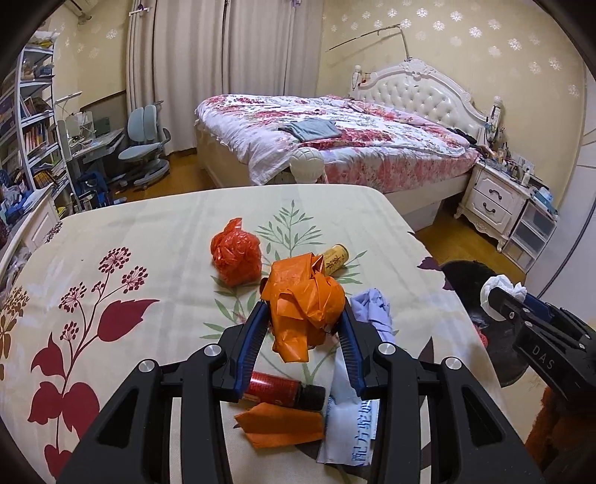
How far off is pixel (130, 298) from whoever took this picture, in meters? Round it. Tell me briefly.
Along the camera's viewing axis, pixel (130, 298) is 0.20 meters out.

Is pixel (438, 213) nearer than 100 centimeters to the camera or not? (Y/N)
N

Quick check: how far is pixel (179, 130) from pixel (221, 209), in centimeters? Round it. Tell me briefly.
The straight-line distance between pixel (179, 130) and pixel (221, 209) is 260 centimeters.

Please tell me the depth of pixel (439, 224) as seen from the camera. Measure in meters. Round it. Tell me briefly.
The estimated depth of pixel (439, 224) from the camera is 1.52 meters.

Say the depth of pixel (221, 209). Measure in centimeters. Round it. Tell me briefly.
From the lens, pixel (221, 209) is about 34 centimeters away.

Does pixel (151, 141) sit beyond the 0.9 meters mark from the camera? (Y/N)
Y

